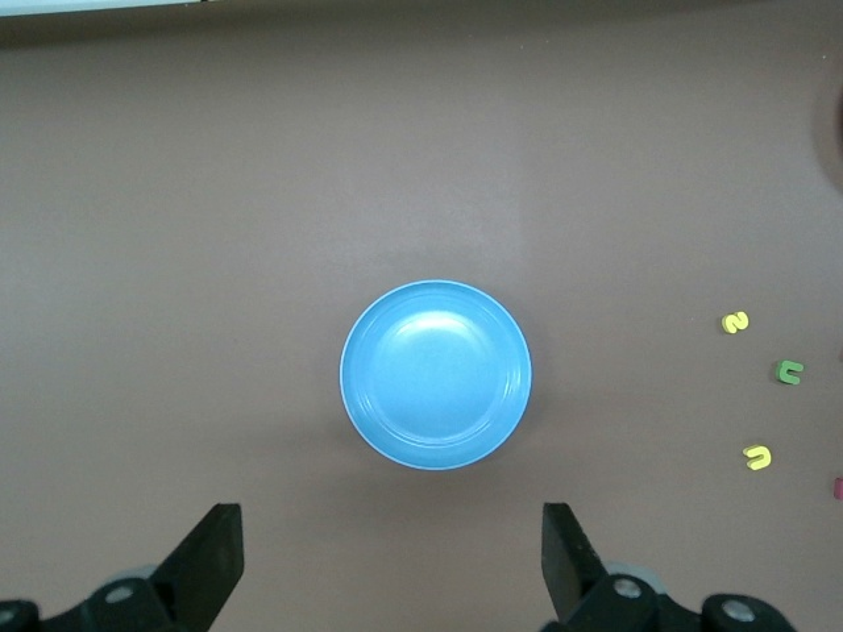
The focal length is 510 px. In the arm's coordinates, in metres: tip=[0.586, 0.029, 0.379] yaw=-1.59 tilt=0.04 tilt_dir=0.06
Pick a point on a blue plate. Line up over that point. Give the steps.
Blue plate: pixel (435, 365)
Going straight down, the gripper lands at: (417, 363)
Gap right in the picture ≈ 0.018 m
Gap up in the picture ≈ -0.002 m
Picture right, in the arm's axes = (cos(yaw), sin(yaw)) = (cos(-1.59), sin(-1.59)) = (-0.019, -1.000)
Picture up, in the arm's axes = (-sin(yaw), cos(yaw)) = (1.000, -0.019)
Move = gap right × picture right + gap up × picture up = 0.018 × (-0.019, -1.000) + (-0.002) × (1.000, -0.019) = (-0.002, -0.018) m
Target = tip + move = (0.586, 0.029) + (-0.002, -0.018) = (0.584, 0.011) m
Distance to move = √((-0.002)² + (-0.018)²) = 0.018 m
Already lined up (within 0.02 m)? 0.018 < 0.02, so yes
